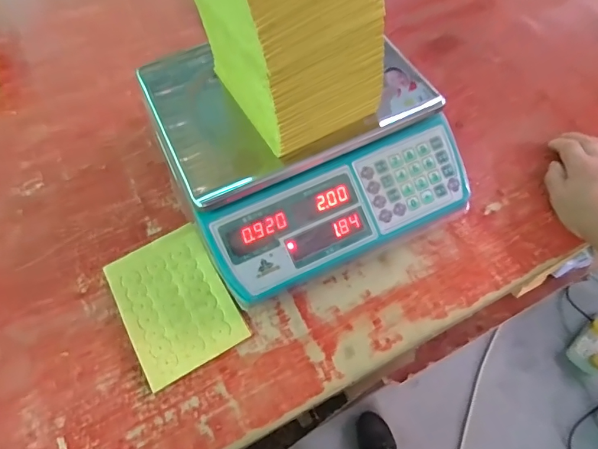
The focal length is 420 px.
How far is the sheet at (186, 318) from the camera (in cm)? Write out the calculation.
Endpoints: (141, 247), (203, 364)
Physical span: about 14.9 cm
Apparent span = sqrt((203 - 141)^2 + (364 - 247)^2) = 132 px
Depth = focal length * physical span / apparent span = 420 * 14.9 / 132 = 47.4 cm
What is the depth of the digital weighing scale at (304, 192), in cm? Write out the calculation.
Endpoints: (184, 201), (434, 86)
Physical span: about 33.1 cm
Apparent span = sqrt((434 - 184)^2 + (201 - 86)^2) = 275 px
Depth = focal length * physical span / apparent span = 420 * 33.1 / 275 = 50.6 cm
